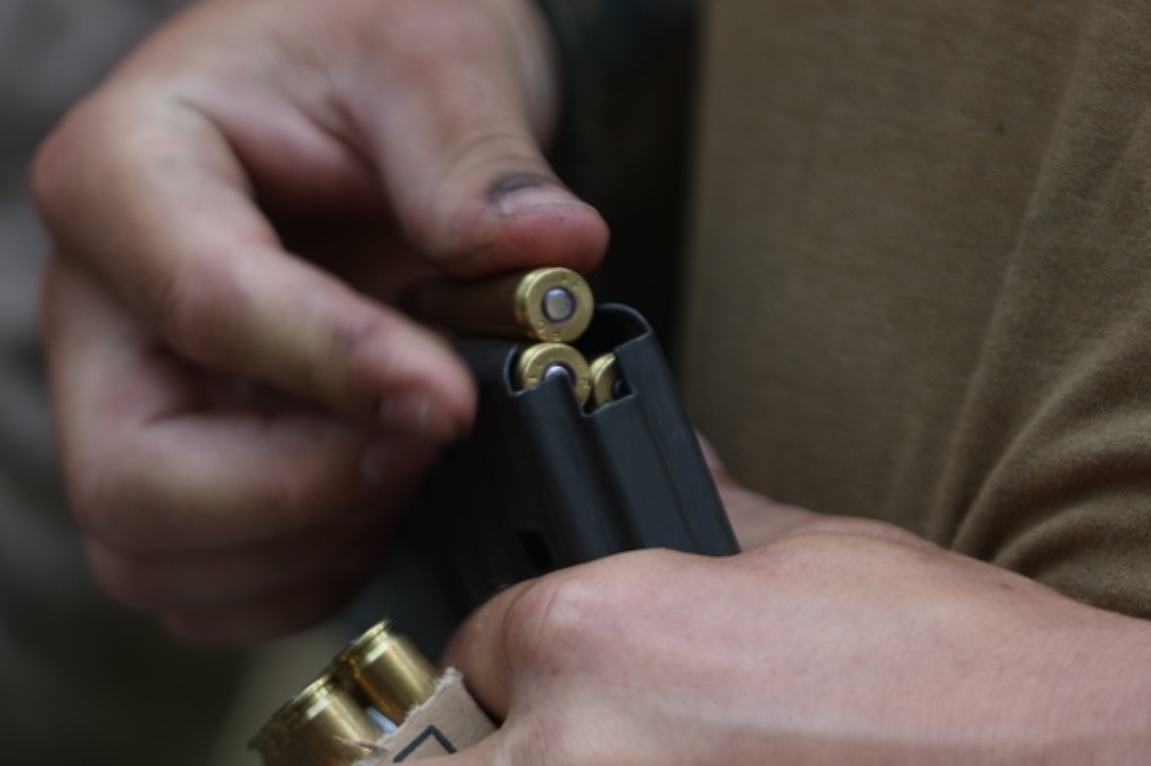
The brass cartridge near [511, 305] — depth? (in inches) That's 15.0 inches.
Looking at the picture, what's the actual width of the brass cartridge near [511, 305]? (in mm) I'd say 10 millimetres.
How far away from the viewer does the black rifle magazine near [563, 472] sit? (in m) 0.367 metres from the camera.
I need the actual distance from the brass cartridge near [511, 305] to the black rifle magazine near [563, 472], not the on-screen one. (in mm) It's about 32 millimetres.
